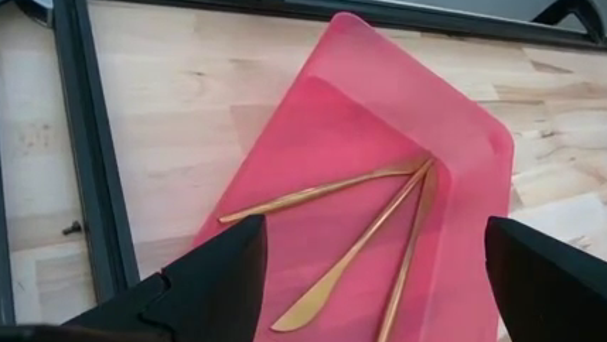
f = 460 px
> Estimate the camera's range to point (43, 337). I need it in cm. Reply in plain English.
I'd estimate 3.8 centimetres.
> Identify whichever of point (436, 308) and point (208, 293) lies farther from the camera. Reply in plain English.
Farther: point (436, 308)
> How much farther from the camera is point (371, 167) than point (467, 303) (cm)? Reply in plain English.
It's 6.4 centimetres farther away.
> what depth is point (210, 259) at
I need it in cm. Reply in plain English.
I'd estimate 8.1 centimetres.
